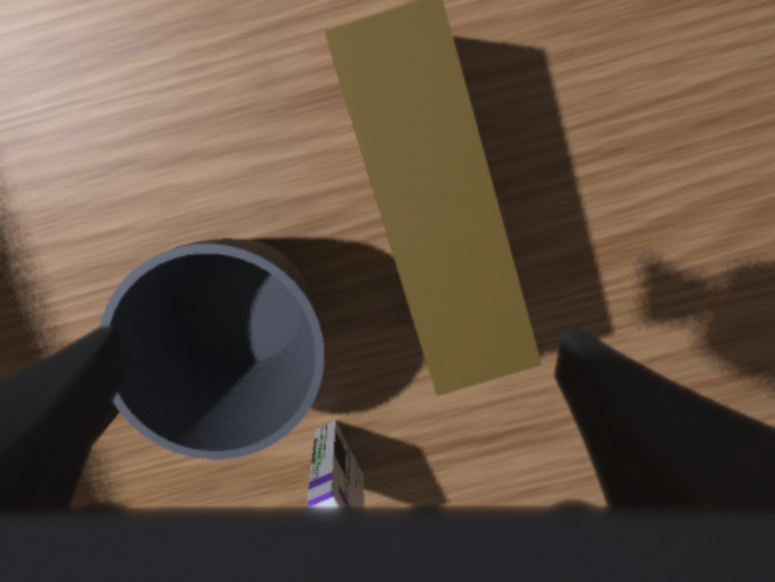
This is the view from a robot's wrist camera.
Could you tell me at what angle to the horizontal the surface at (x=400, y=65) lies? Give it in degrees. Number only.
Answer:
0
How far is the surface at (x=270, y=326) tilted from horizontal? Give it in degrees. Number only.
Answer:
0
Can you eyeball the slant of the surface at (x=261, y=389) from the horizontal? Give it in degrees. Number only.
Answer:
81
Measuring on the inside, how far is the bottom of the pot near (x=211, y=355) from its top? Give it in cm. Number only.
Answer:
9
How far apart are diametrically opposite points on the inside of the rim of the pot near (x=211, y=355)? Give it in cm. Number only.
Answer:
10
